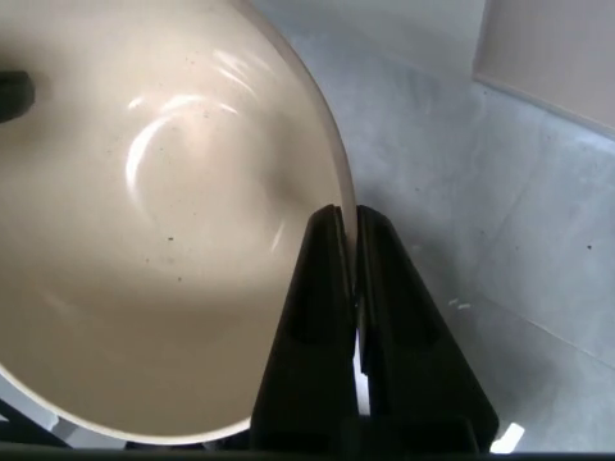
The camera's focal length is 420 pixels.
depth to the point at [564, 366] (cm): 56.4
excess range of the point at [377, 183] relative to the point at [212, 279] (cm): 45.2
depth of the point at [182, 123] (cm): 18.0
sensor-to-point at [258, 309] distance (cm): 18.2
